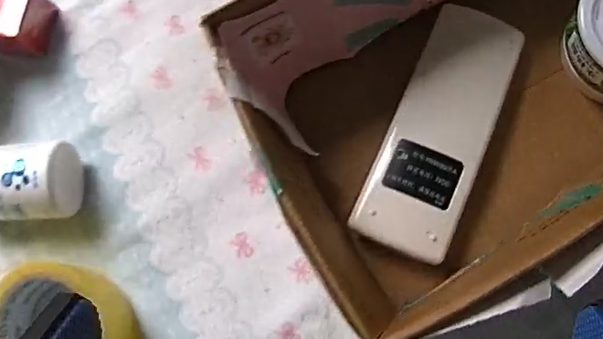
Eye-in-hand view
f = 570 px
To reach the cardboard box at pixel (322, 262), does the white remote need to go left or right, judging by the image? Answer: left
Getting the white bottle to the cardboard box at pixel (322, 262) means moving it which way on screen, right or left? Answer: right
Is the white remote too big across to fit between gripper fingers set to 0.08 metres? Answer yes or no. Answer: No
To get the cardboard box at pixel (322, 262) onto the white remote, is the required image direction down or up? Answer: up
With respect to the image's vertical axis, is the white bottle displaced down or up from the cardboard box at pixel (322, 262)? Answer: up
